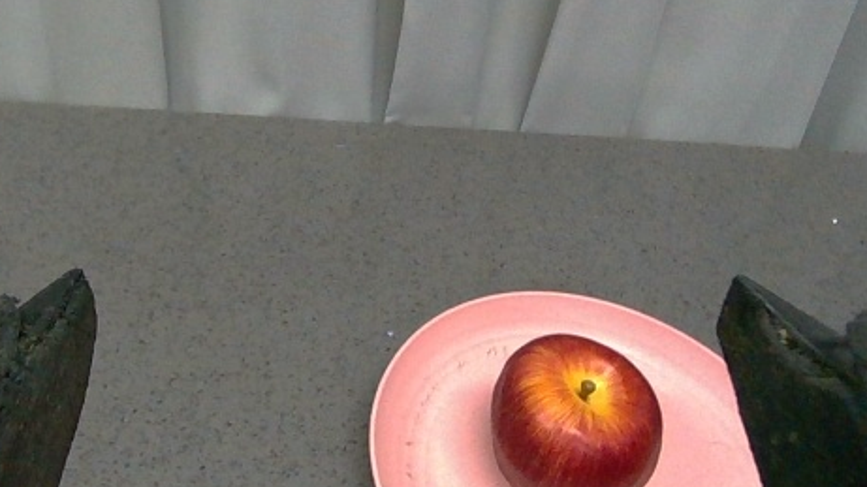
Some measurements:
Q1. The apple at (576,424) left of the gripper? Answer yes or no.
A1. no

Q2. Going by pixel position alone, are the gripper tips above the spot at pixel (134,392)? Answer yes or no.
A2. Yes.

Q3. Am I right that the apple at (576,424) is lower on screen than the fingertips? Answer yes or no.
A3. Yes.

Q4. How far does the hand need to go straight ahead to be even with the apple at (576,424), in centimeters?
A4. Looks like 15.3 centimeters.

